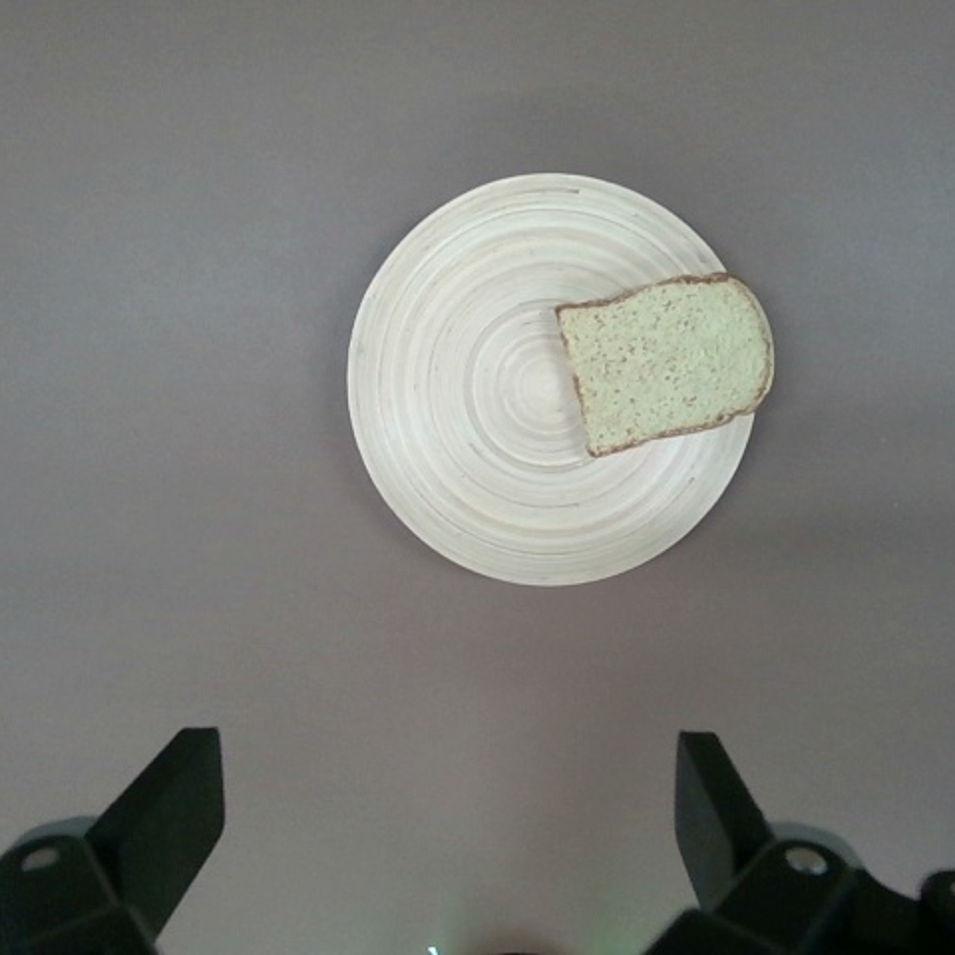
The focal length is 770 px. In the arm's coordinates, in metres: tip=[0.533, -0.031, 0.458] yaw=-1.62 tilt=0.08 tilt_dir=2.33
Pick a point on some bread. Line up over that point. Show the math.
Bread: pixel (671, 357)
Where the gripper would land: (516, 482)
Offset right in the image ≈ 0.113 m
Offset up in the image ≈ 0.095 m
Image right, in the arm's axes = (cos(yaw), sin(yaw)) = (cos(-1.62), sin(-1.62)) = (-0.049, -0.999)
Image up, in the arm's axes = (-sin(yaw), cos(yaw)) = (0.999, -0.049)
Move = offset right × image right + offset up × image up = 0.113 × (-0.049, -0.999) + 0.095 × (0.999, -0.049) = (0.089, -0.118) m
New position = tip + move = (0.533, -0.031) + (0.089, -0.118) = (0.622, -0.149) m
Length of the move = √(0.089² + (-0.118)²) = 0.148 m
Already lined up (within 0.02 m)? 0.148 ≥ 0.02, so no
